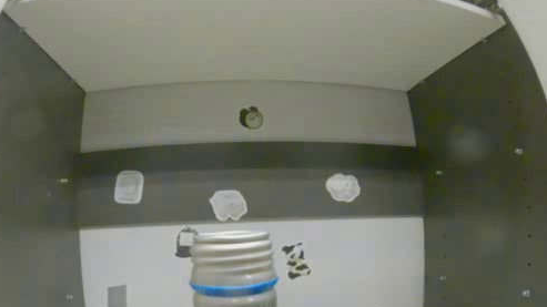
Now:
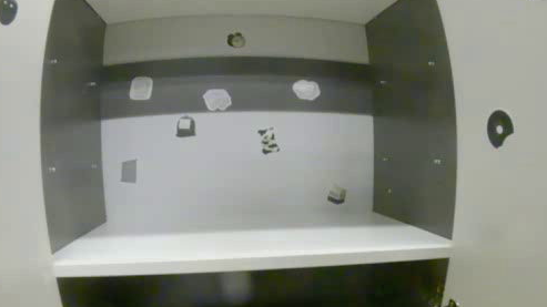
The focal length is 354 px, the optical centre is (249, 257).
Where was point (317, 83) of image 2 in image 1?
[356, 178]
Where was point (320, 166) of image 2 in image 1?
[359, 290]
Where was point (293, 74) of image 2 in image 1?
[325, 166]
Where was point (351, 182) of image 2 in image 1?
[396, 305]
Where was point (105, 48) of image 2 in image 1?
[83, 127]
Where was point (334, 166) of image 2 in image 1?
[377, 288]
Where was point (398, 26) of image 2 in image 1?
[456, 93]
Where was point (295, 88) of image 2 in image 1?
[329, 185]
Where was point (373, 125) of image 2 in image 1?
[424, 230]
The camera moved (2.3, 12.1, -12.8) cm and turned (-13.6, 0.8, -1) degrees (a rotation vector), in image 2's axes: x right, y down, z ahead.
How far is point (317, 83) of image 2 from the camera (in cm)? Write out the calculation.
Same point in image 1: (356, 178)
Lens distortion: too large to triangulate
Depth: about 55.3 cm
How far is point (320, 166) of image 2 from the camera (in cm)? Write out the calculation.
Same point in image 1: (359, 290)
Lens distortion: too large to triangulate
Depth: about 60.3 cm
